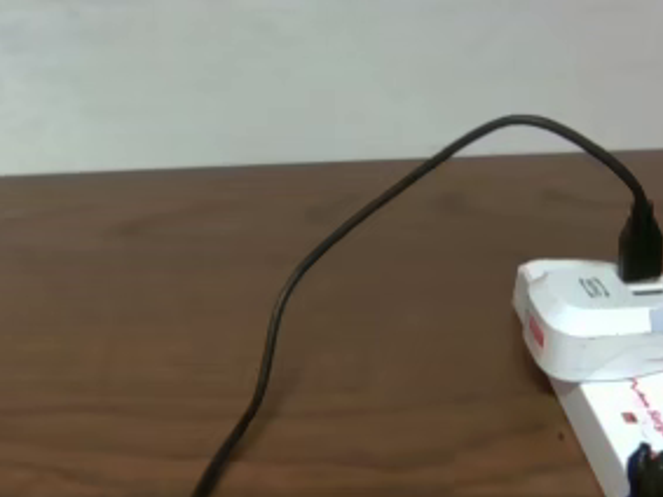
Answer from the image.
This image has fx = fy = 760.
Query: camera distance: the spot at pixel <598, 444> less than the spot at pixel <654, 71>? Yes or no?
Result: yes
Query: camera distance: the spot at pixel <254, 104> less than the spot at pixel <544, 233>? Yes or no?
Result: no
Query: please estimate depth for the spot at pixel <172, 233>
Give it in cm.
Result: 52.2
